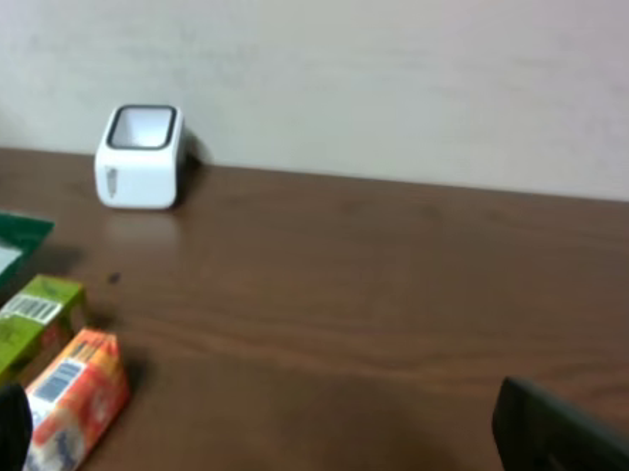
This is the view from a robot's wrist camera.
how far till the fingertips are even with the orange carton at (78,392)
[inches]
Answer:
4.5
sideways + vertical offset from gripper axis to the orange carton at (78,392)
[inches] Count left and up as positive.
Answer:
3.6, -3.7
